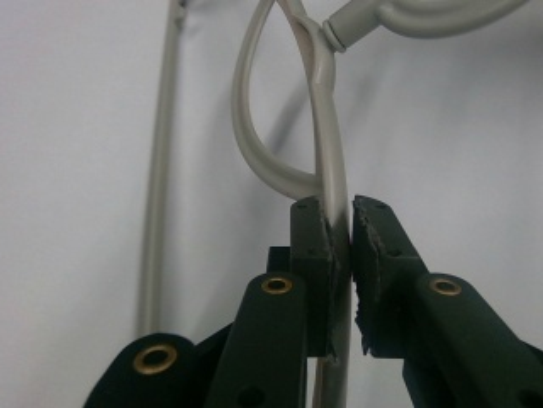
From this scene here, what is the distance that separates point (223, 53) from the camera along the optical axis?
0.801ft

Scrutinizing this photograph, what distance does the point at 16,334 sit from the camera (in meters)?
0.161

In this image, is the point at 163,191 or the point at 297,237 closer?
the point at 297,237

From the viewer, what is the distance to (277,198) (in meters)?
0.188

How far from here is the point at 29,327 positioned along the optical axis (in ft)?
0.534

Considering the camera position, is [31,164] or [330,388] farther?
[31,164]

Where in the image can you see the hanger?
[328,153]

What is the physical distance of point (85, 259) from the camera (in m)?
0.177

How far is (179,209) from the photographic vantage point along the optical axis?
187mm

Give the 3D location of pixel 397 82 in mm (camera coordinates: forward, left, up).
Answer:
(225, -80, 76)

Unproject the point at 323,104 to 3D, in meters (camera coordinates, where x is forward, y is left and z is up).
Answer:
(0.111, -0.016, 0.030)

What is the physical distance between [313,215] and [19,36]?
0.267 m

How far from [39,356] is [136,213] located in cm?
7.0

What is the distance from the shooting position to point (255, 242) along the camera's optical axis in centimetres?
17.6

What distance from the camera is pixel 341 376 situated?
0.081 m

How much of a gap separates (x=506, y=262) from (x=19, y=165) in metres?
0.251

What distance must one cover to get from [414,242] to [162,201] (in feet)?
0.414

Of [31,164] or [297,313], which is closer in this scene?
[297,313]
